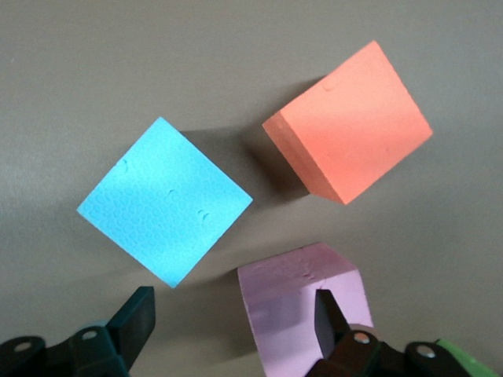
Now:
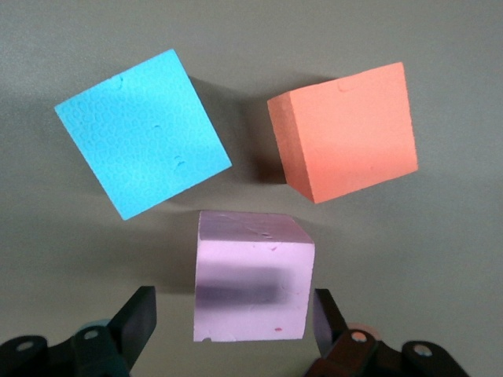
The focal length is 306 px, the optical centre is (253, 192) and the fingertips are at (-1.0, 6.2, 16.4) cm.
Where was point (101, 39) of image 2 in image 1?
[96, 131]
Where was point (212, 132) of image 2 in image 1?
[223, 176]
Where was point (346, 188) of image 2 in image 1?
[370, 179]
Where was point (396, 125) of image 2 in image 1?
[393, 99]
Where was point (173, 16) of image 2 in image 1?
[149, 85]
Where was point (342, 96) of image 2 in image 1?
[331, 95]
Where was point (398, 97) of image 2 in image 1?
[384, 73]
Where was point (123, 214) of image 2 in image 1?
[170, 282]
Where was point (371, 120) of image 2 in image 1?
[367, 105]
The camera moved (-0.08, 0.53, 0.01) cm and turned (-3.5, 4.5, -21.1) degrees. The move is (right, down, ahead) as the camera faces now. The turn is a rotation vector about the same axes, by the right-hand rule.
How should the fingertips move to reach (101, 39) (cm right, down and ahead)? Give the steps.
Same point in image 1: (96, 131)
Lens distortion: small
Corrected for the turn = (96, 131) rotated by (3.5, -4.5, 21.1) degrees = (100, 48)
Parallax in y = 48 - 39 = 9 px, too small to triangulate
Estimated depth ~ 18.4 cm
Right of the camera ~ -9.3 cm
Down from the camera ~ -9.3 cm
Offset = (right, down, depth) - fingertips = (-9.3, -9.3, 18.4) - (-1.0, 6.2, 16.4) = (-8.3, -15.5, 2.0) cm
Between the fingers? no
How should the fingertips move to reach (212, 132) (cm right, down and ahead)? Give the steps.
Same point in image 1: (223, 176)
Lens distortion: small
Corrected for the turn = (223, 176) rotated by (3.5, -4.5, 21.1) degrees = (210, 143)
Parallax in y = 143 - 132 = 11 px
Pixels from centre = 143 - 192 = -49 px
Depth = (focal length * move down - pixels from centre * move ahead) / parallax = (306 * 0.53 - (-49) * 0.01) / 11 = (162.18 - (-0.49)) / 11 = 162.67 / 11 = 14.8 cm
Right of the camera = (x - centre x) * depth / focal length = (212 - 253) * 14.8 / 306 = -2.0 cm
Down from the camera = (y - centre y) * depth / focal length = (132 - 192) * 14.8 / 306 = -2.9 cm
Offset = (right, down, depth) - fingertips = (-2.0, -2.9, 14.8) - (-1.0, 6.2, 16.4) = (-1.0, -9.1, -1.6) cm
Between the fingers? no
